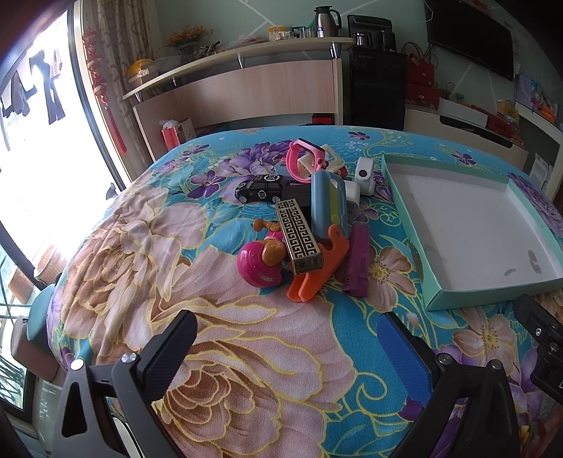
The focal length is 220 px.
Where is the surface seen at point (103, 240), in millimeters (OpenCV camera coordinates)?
(-281, -13, 246)

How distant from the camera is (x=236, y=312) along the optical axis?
6.76 inches

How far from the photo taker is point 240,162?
35.7 cm

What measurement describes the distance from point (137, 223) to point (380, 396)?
0.34 m

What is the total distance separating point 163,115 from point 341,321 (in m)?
1.71

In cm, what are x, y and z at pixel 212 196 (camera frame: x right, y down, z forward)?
(-10.6, -7.5, 29.5)

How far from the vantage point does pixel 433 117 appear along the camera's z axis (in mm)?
956

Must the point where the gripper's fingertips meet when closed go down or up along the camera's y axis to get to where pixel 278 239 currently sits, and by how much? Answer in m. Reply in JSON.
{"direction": "up", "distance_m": 0.043}

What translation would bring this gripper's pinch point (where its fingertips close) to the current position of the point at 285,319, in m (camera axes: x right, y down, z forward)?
(0.000, 0.021, 0.032)

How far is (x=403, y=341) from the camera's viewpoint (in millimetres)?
76

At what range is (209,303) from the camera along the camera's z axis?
179mm

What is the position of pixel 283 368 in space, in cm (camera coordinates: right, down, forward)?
(-0.2, 8.5, 13.7)

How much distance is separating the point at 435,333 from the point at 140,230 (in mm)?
354

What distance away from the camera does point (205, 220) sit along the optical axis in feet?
0.83

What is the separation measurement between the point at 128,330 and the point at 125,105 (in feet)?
5.12

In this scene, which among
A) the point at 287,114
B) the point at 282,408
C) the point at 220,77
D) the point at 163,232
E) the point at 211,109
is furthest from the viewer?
the point at 287,114

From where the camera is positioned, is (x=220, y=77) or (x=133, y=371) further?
(x=220, y=77)

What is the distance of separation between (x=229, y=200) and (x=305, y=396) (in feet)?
0.81

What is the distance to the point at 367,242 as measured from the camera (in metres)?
0.20

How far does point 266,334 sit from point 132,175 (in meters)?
1.60

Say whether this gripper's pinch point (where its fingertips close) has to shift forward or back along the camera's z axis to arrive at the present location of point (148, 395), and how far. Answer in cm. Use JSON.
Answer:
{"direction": "back", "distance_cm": 7.8}

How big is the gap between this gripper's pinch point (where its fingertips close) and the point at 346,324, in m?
0.06

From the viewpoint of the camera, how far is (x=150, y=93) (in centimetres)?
105.8

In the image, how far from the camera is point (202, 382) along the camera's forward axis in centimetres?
13.3

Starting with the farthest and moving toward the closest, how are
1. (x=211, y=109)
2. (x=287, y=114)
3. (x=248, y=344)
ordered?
(x=287, y=114), (x=211, y=109), (x=248, y=344)

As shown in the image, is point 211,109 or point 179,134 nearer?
point 179,134
